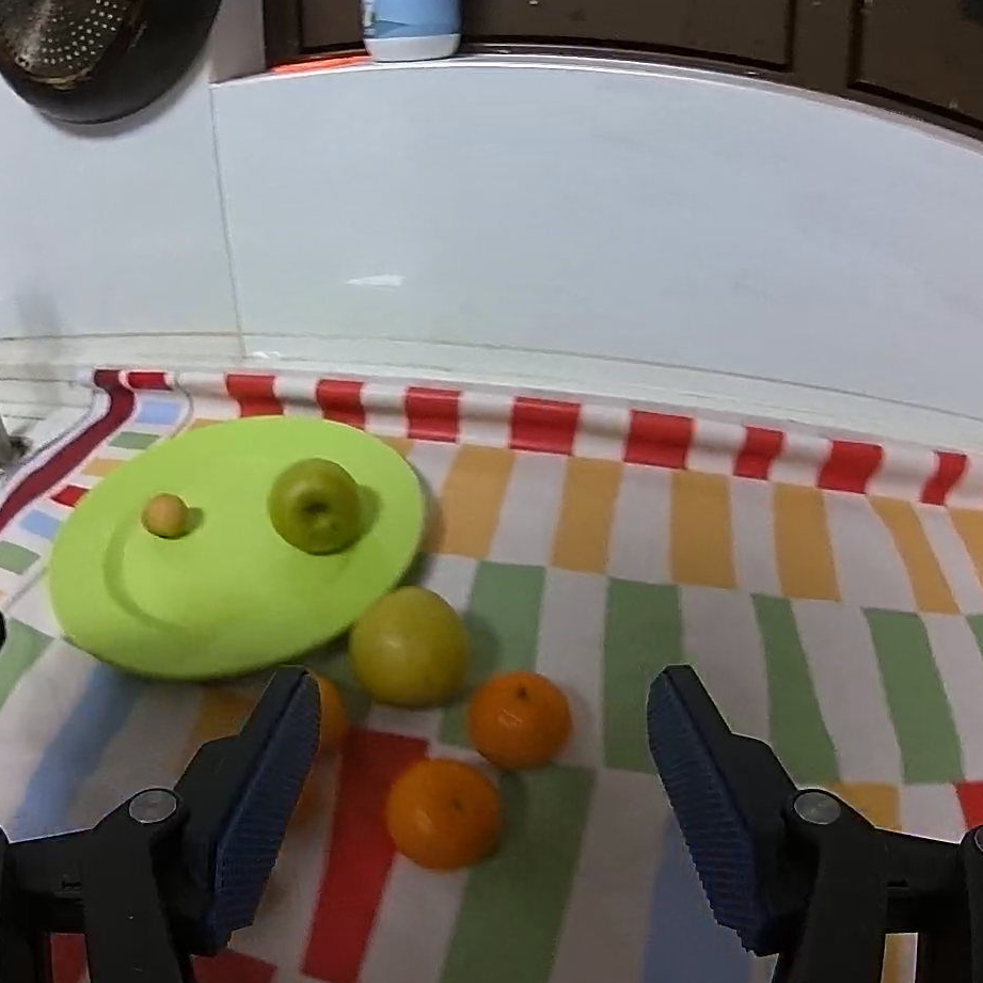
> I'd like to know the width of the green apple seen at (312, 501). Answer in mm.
49 millimetres
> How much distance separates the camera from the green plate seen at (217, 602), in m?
0.316 metres
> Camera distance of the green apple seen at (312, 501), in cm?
32.5 centimetres
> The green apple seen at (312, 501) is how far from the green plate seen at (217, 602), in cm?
7.3 centimetres
